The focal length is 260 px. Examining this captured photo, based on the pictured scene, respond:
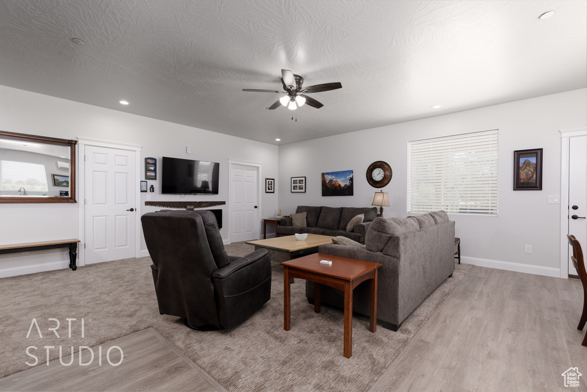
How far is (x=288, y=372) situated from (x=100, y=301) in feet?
7.72

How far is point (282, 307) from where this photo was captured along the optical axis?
105 inches

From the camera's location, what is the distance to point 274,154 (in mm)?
7523

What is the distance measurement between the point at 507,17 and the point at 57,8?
3.68 metres

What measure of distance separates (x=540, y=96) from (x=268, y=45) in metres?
4.11

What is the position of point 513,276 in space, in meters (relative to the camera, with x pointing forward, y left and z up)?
(3.78, -3.20, -1.17)

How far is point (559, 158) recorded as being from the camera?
375 centimetres

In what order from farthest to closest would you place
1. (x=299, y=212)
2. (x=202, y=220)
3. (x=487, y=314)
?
(x=299, y=212) > (x=487, y=314) > (x=202, y=220)

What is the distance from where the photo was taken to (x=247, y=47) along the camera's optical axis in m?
2.63

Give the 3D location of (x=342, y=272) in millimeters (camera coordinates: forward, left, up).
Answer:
(1894, -357, -560)

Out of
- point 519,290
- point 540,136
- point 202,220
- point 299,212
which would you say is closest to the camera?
point 202,220

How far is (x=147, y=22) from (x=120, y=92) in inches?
77.2

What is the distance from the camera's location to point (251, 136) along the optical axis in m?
6.44

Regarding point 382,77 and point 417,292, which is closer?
point 417,292

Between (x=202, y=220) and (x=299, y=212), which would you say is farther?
(x=299, y=212)

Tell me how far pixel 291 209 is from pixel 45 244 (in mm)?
4962

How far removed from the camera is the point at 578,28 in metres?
2.32

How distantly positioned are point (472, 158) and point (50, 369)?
574 centimetres

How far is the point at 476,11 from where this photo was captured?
83.2 inches

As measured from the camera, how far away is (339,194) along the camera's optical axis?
6.23 meters

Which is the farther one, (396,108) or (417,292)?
(396,108)

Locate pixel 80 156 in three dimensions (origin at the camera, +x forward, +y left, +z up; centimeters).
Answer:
(423, 347, 64)

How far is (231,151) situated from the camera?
6406 millimetres
